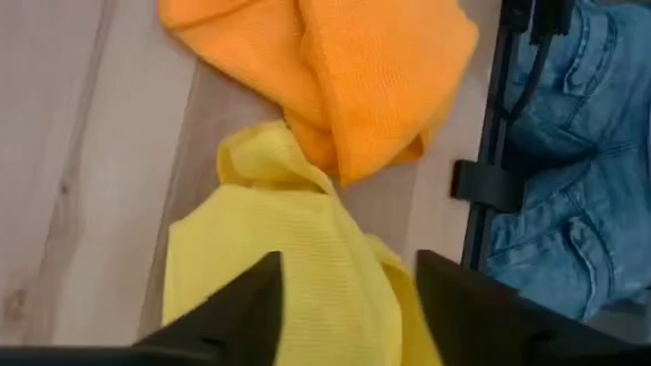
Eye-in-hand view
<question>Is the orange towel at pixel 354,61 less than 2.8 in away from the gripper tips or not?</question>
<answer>no</answer>
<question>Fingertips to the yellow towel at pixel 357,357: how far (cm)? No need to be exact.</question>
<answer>Around 4 cm to the yellow towel at pixel 357,357.</answer>
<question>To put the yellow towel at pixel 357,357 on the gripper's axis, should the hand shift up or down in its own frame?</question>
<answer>To aim directly at the yellow towel at pixel 357,357, the end effector must shift, in its own frame, down.</answer>
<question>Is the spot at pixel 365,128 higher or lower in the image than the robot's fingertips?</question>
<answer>In the image, the spot at pixel 365,128 appears higher than the robot's fingertips.</answer>
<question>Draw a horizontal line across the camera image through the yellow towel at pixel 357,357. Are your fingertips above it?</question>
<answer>Yes.</answer>
